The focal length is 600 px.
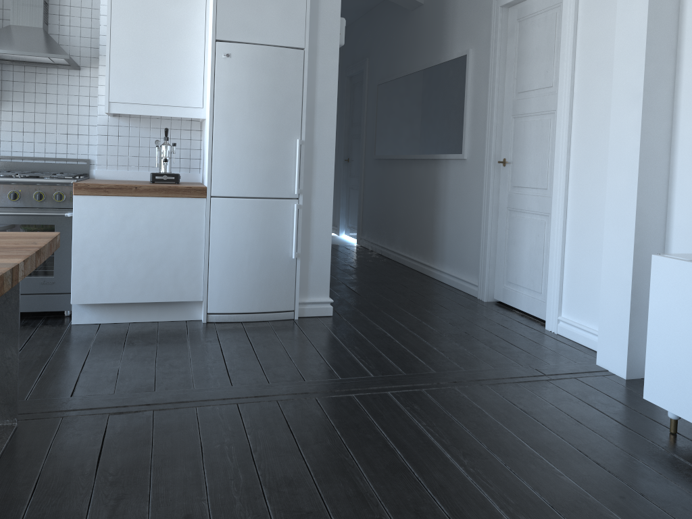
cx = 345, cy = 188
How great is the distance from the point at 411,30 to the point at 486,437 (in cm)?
491

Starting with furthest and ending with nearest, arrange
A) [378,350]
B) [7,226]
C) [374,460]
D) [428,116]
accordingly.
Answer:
1. [428,116]
2. [7,226]
3. [378,350]
4. [374,460]

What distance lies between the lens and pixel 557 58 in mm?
4109

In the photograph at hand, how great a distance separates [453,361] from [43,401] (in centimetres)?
202

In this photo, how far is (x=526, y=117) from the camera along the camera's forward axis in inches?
176

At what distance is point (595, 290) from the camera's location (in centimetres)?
361

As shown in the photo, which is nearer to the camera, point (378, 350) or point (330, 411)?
point (330, 411)

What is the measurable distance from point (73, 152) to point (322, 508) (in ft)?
11.1

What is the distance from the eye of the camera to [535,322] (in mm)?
4204

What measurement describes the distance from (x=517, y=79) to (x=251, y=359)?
9.46ft

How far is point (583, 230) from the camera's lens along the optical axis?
3.73 meters

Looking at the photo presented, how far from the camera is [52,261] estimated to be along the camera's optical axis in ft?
12.2

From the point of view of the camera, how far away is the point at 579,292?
148 inches

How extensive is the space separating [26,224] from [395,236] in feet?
13.1

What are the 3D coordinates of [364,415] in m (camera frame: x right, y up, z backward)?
(0.08, -0.96, -2.51)

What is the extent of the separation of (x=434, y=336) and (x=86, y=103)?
9.70 ft

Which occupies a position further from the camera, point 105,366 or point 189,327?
point 189,327

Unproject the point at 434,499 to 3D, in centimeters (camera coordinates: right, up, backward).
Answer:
(28, -100, -190)

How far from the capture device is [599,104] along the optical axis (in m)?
3.62

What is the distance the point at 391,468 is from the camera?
208cm

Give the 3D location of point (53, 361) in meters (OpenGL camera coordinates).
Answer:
(-1.48, -0.87, -3.01)

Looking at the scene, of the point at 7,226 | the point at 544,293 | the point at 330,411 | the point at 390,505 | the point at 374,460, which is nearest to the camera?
the point at 390,505

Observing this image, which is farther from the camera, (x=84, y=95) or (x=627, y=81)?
(x=84, y=95)
